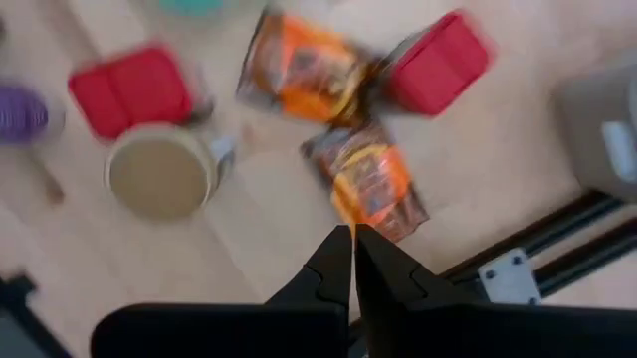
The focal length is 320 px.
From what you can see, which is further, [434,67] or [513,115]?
[513,115]

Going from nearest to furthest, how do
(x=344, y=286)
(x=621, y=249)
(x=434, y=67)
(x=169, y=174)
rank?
(x=344, y=286) < (x=169, y=174) < (x=434, y=67) < (x=621, y=249)

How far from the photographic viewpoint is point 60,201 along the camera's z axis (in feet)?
0.92

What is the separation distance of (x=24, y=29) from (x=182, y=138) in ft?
0.65

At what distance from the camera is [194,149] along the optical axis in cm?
18.0

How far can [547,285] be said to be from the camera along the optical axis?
0.34m

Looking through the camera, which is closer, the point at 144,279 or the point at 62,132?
the point at 62,132

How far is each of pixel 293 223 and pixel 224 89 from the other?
0.447 feet

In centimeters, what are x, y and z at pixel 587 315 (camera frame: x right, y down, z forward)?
(2.9, 1.5, 3.5)

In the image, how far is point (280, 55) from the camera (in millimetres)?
266

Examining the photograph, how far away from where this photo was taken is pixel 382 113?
0.983 ft

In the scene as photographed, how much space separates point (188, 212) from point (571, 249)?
15.22 inches

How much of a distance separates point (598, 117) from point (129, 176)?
14.35 inches

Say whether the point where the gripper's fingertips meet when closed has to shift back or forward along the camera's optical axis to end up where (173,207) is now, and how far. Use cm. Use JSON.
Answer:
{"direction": "forward", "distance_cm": 7.7}

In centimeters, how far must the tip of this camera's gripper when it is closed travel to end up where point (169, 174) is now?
12.3

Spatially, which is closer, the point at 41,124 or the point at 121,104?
the point at 121,104

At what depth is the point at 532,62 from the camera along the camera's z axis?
0.31m

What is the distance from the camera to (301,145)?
296mm

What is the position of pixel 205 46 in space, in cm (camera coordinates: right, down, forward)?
(-9.7, -11.3, 27.0)

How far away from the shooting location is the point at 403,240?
328mm

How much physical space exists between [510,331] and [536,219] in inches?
14.63

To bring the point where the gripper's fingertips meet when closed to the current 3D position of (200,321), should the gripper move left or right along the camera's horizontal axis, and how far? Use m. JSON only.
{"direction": "left", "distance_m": 0.024}

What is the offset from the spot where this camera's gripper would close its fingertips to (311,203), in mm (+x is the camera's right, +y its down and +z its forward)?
(-20, 4, 199)

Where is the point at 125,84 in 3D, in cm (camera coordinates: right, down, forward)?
(-11.8, -5.8, 19.4)

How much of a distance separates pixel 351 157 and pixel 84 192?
241mm

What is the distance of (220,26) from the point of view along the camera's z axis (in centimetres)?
26.8

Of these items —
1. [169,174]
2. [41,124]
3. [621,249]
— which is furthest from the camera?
[621,249]
